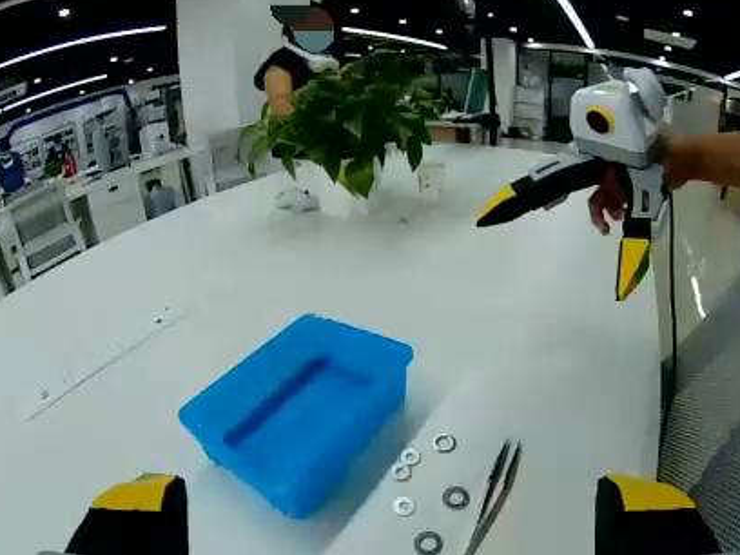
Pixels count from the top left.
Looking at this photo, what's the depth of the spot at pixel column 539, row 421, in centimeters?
26.3 cm
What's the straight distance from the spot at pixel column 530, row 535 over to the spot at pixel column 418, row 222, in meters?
0.493 m
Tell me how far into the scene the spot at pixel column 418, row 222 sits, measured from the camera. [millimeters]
609 mm
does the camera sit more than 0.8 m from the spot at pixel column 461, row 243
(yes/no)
No
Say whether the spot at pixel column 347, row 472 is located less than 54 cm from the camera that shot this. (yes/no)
Yes
